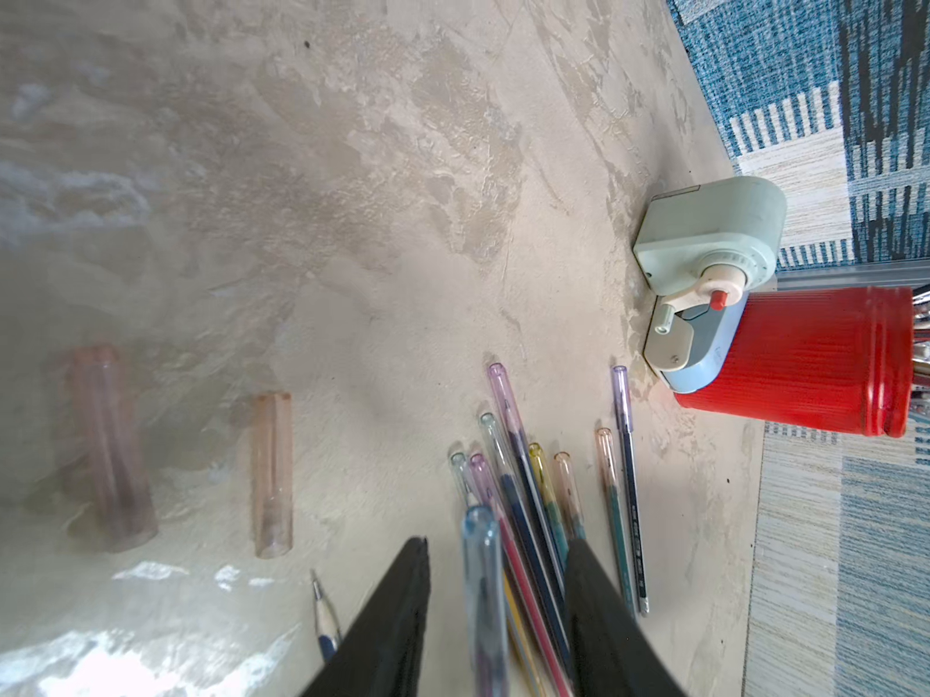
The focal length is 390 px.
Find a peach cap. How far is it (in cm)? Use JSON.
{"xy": [273, 477], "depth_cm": 12.4}
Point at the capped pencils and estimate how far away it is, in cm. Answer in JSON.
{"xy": [511, 422], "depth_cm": 19.5}
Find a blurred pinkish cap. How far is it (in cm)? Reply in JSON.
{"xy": [116, 445], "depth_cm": 9.9}
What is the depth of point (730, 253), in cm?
25.1
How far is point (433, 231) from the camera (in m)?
0.17
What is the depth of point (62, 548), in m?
0.09
